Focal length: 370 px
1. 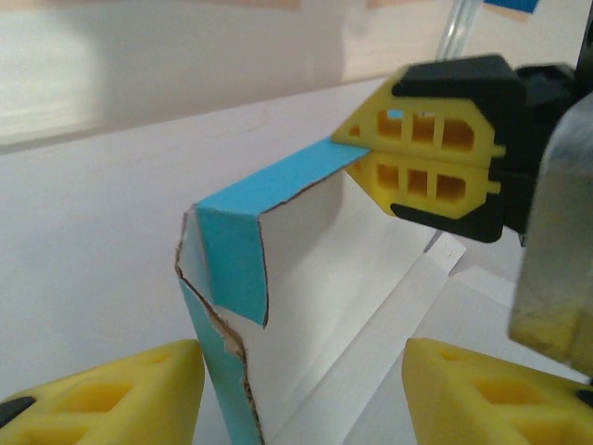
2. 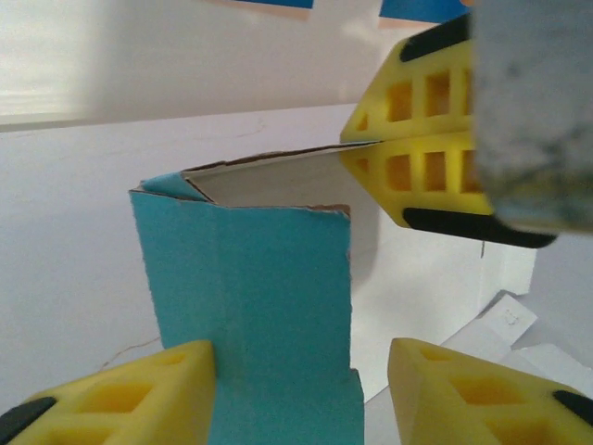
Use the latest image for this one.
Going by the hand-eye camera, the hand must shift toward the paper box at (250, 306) up.
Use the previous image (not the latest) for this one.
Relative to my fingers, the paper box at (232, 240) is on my left.
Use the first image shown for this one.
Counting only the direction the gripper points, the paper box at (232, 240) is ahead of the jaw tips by 0.6 inches.
